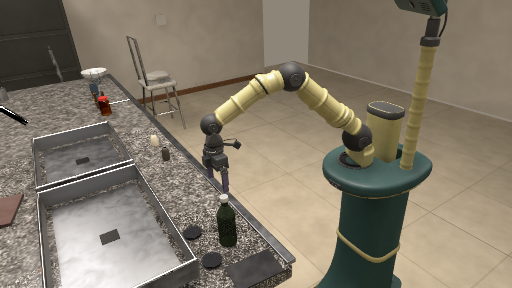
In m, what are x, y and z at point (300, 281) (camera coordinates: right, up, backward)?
(0.304, -0.938, -2.264)

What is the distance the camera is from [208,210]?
149.7cm

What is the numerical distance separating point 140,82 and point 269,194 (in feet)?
7.807

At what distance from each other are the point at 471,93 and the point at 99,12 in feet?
18.003

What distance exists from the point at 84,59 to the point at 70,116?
9.139ft

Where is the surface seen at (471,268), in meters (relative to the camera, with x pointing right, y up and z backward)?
(1.494, -0.863, -2.301)

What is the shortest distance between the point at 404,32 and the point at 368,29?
72.4cm

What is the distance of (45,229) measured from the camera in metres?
1.375

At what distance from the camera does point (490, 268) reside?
2294 millimetres

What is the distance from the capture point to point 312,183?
129.74 inches

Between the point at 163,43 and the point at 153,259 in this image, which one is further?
the point at 163,43

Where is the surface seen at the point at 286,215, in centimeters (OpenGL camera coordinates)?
(26.5, -62.1, -288.1)

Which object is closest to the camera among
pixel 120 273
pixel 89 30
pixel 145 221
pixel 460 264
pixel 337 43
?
pixel 120 273

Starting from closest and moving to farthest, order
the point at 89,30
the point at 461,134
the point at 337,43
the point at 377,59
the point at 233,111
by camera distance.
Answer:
1. the point at 233,111
2. the point at 461,134
3. the point at 89,30
4. the point at 377,59
5. the point at 337,43

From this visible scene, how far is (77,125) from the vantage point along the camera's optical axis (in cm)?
243.9

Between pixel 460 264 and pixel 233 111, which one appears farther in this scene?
pixel 460 264

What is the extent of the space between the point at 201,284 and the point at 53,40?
394.9cm

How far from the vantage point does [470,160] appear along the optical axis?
3555mm

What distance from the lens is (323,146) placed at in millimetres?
3973

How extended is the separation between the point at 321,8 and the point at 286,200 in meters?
4.996

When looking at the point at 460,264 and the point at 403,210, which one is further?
the point at 460,264

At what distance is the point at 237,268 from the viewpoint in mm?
1186

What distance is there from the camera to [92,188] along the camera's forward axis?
1.644 m
